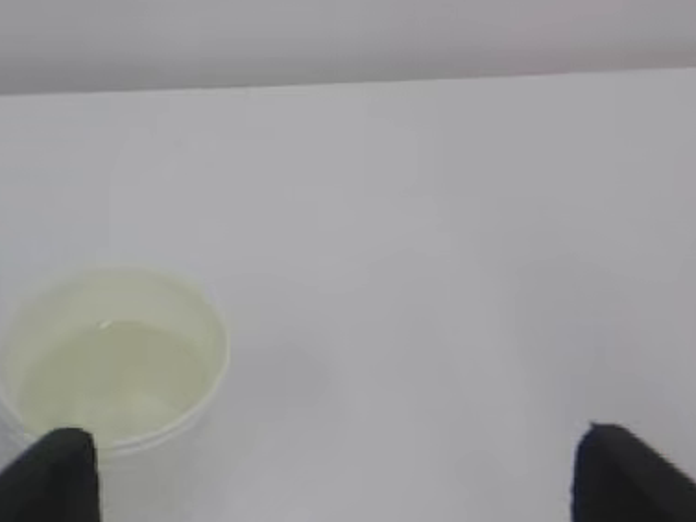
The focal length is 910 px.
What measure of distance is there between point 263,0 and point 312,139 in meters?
0.09

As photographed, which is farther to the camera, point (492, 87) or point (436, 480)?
point (492, 87)

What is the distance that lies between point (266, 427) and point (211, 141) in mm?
188

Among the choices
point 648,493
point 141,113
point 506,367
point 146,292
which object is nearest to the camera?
point 648,493

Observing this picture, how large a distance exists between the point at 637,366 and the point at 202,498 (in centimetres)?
20.4

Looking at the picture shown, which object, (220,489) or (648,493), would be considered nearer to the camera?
(648,493)

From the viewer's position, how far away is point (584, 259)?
18.24 inches

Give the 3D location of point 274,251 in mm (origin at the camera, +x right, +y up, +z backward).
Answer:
(-36, 5, -442)

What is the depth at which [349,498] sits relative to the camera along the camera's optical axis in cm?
35.3

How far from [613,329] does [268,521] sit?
190 mm

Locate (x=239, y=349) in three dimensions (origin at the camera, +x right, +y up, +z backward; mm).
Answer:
(-48, -39, -397)

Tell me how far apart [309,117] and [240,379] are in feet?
0.62

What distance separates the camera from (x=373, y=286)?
1.423 ft

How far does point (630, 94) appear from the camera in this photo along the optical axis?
571mm

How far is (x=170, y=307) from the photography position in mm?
312

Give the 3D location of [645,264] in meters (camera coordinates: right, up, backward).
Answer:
(0.150, -0.002, -0.465)

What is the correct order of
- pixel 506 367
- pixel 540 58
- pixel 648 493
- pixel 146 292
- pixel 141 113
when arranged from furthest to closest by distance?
pixel 540 58
pixel 141 113
pixel 506 367
pixel 146 292
pixel 648 493

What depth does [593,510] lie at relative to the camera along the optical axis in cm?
11.2

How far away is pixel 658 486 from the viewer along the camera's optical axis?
0.10 meters

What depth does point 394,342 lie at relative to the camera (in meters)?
0.41

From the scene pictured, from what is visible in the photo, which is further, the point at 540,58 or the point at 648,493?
the point at 540,58

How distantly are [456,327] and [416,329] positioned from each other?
19 mm

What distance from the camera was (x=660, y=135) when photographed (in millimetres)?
545
